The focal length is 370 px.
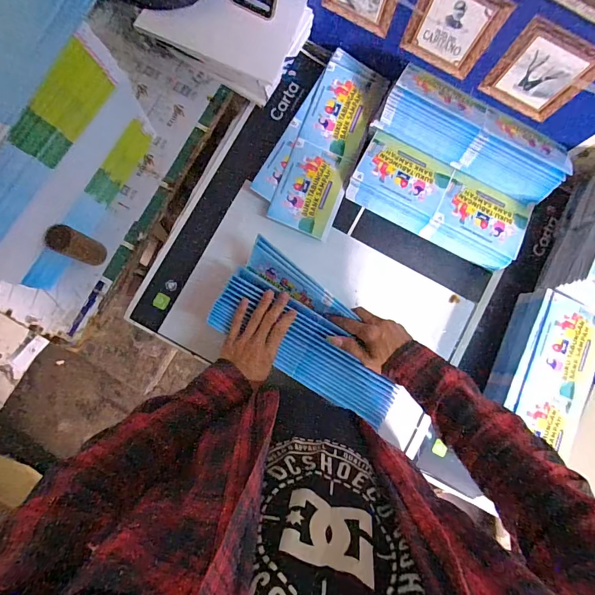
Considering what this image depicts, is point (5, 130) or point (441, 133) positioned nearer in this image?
point (5, 130)

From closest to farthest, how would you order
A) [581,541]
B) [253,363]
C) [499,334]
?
1. [581,541]
2. [253,363]
3. [499,334]

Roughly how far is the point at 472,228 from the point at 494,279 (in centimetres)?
12.2

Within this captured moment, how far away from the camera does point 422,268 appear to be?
0.692 metres

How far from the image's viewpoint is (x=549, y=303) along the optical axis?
0.603 meters

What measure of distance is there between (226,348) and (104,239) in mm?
305

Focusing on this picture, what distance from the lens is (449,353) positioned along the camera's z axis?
2.196 ft

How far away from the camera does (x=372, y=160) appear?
64.1cm

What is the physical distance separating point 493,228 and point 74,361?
1.504 metres

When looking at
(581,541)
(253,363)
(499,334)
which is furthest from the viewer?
(499,334)

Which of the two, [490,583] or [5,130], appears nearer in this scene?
[490,583]

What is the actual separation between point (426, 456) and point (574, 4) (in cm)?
68.3

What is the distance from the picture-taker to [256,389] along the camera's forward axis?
0.495 m

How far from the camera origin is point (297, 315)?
0.551 m

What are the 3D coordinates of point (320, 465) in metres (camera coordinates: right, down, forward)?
(0.021, 0.152, 0.334)

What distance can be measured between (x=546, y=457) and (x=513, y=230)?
15.25 inches

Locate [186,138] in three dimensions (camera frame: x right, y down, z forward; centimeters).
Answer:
(-20.3, -29.0, 67.2)

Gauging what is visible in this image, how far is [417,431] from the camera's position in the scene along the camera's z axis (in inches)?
25.79

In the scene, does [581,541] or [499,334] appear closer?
[581,541]

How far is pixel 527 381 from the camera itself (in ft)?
1.931

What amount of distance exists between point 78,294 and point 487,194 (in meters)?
0.724

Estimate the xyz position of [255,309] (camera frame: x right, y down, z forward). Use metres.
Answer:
(-0.063, 0.017, 0.543)

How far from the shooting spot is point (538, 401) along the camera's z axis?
0.589 metres
